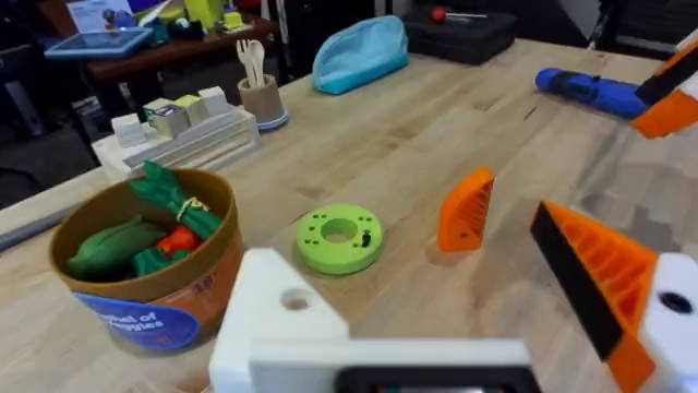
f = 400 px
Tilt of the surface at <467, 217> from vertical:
1 deg
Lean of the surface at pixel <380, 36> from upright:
22 deg
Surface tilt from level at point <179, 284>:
85 deg
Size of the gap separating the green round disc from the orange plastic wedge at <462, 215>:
5.4 cm
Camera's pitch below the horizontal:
38 deg
